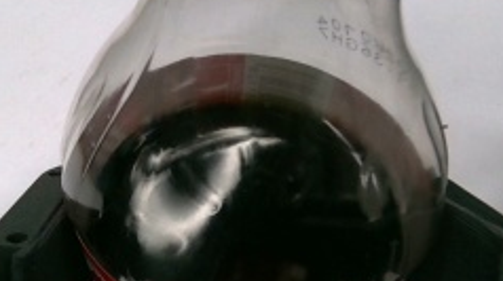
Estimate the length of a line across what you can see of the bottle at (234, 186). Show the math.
Actual span ≈ 6.7 cm
Endpoints: (64, 186), (442, 186)
Span in pixels = 442 - 64 = 378 px
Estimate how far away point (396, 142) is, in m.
0.069
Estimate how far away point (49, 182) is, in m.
0.097
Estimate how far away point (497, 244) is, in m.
0.076
